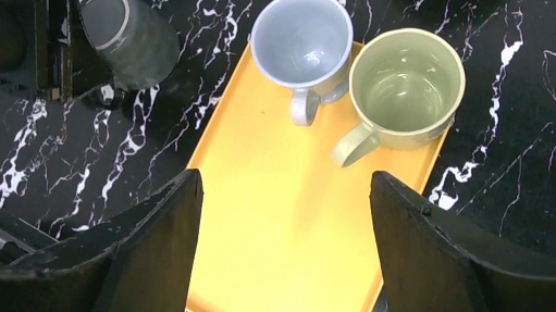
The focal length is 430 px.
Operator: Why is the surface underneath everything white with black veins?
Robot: It's black with white veins.
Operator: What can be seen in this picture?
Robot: Two mugs, one pale blue-grey and one light green, are at the far end of a yellow-orange tray on a dark veined surface, with a gripper's black jaws in front and a clear glass vessel at the upper left.
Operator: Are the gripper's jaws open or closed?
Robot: Open
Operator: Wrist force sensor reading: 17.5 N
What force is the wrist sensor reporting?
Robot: 17.5 N
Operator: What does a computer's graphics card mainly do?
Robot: It creates the images that are shown on the screen.
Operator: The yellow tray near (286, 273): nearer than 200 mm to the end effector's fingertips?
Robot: no
